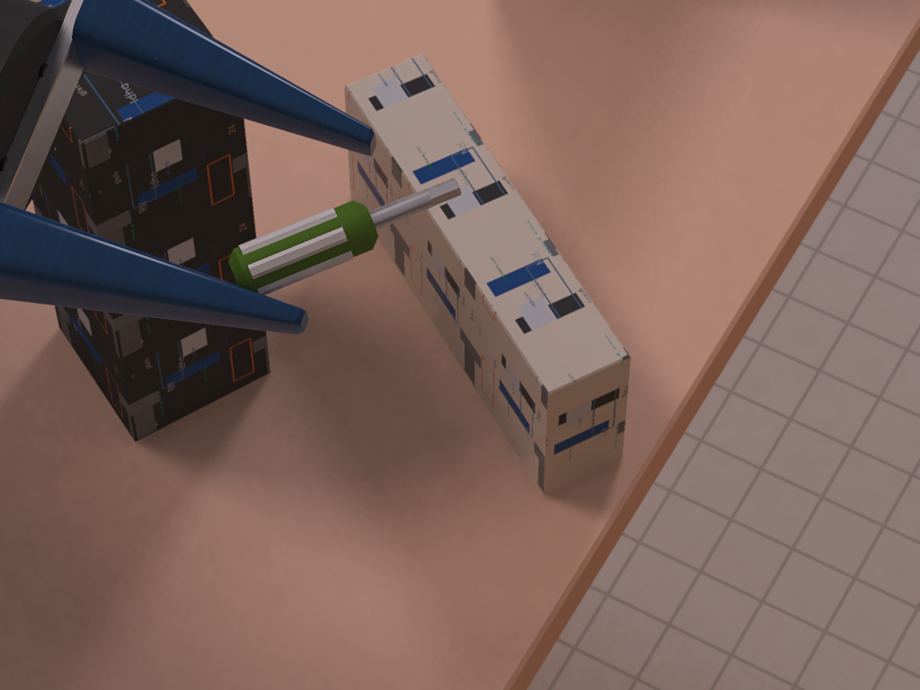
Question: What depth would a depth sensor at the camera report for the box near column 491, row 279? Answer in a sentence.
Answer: The distance from the camera to the box near column 491, row 279 is 4.0 ft.

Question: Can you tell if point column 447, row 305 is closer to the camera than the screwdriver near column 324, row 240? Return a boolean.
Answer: False

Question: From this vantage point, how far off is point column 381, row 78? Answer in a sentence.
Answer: The z-distance from the camera to point column 381, row 78 is 4.2 ft.

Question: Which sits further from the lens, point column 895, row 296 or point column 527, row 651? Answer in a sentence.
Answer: When point column 527, row 651 and point column 895, row 296 are compared by camera distance, the farther is point column 895, row 296.

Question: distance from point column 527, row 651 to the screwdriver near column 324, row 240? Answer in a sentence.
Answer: The straight-line distance between point column 527, row 651 and the screwdriver near column 324, row 240 is 1.1 ft.

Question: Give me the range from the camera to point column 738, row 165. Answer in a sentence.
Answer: The image puts point column 738, row 165 at a depth of 4.4 ft.

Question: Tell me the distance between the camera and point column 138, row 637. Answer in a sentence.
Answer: From the viewpoint of this photo, point column 138, row 637 is 4.0 ft away.

